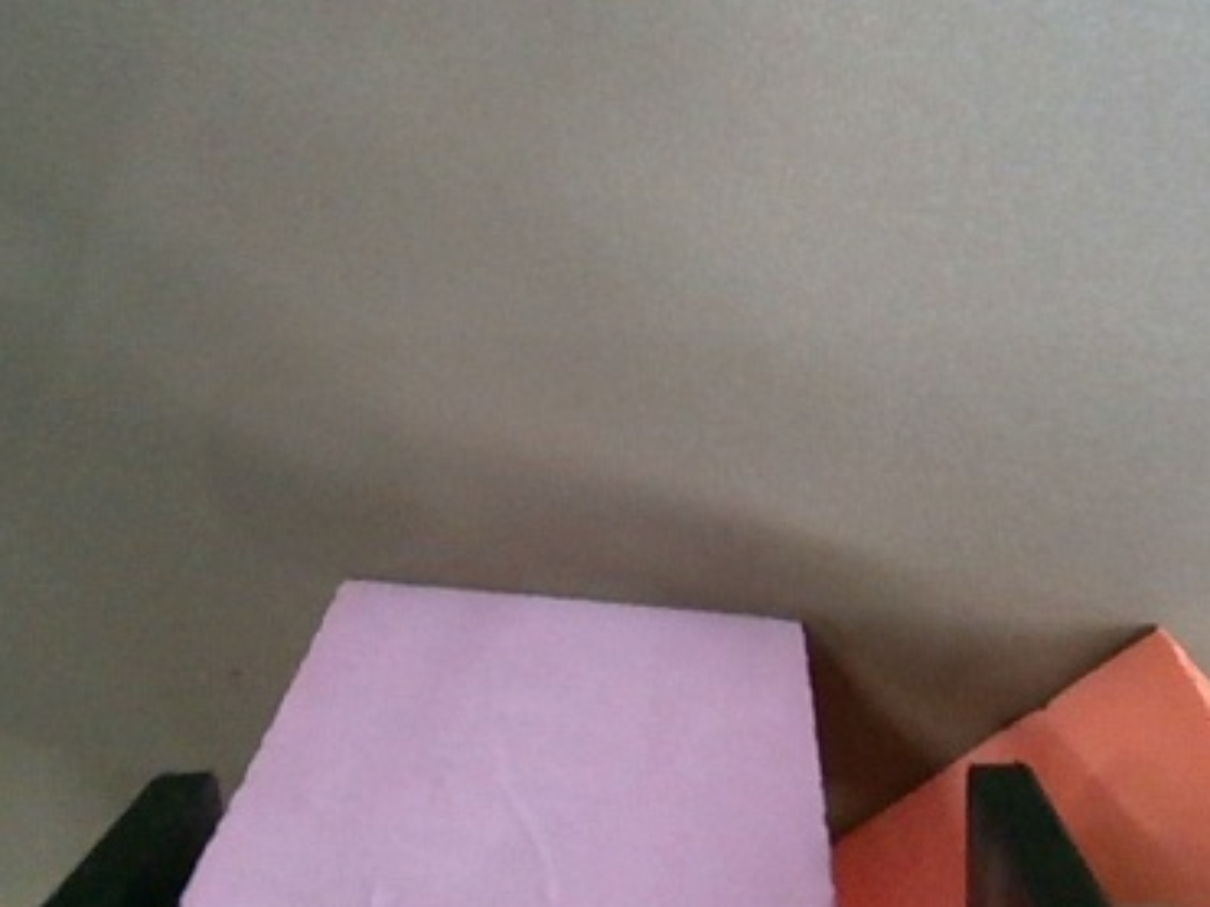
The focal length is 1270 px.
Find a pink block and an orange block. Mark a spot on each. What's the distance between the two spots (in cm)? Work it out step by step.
Pink block: at (520, 856), depth ~ 12.5 cm
Orange block: at (1185, 817), depth ~ 13.7 cm
Difference across the image ~ 7.1 cm
Depth difference = 13.7 - 12.5 = 1.2 cm
Total distance = sqrt(difference across the image**2 + depth difference**2) = sqrt(7.1**2 + 1.2**2) = 7.2 cm
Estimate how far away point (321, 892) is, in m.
0.119
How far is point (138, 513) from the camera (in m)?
0.164
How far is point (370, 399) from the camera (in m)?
0.161
